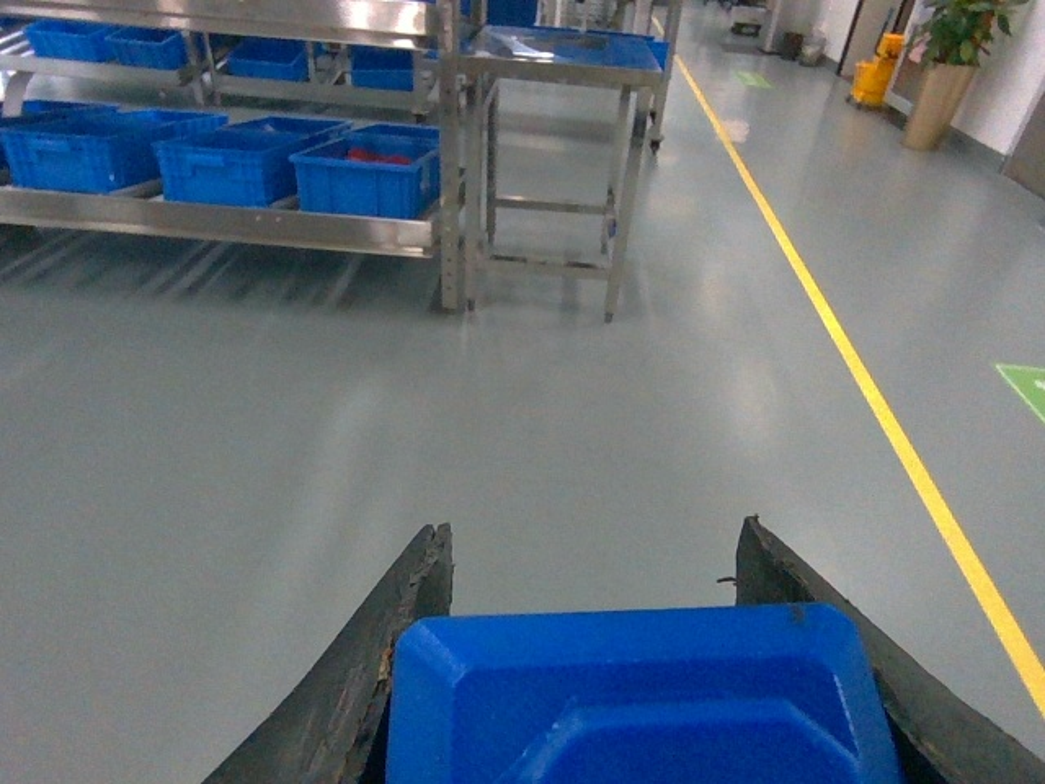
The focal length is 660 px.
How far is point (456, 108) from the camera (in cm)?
180.0
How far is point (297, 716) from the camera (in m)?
0.06
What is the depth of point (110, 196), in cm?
188.2
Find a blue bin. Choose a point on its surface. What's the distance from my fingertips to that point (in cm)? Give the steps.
Where the fingertips would meet: at (594, 558), depth ≈ 10.0 cm
Blue bin: at (513, 706), depth ≈ 6.1 cm
Ahead = object depth - fingertip depth = 6.1 - 10.0 = -3.9 cm
Right of the fingertips ≈ -1.1 cm
Down from the fingertips ≈ 0.5 cm
Distance = √(ahead² + right² + down²) = √((-3.9)² + (-1.1)² + 0.5²) = 4.1 cm
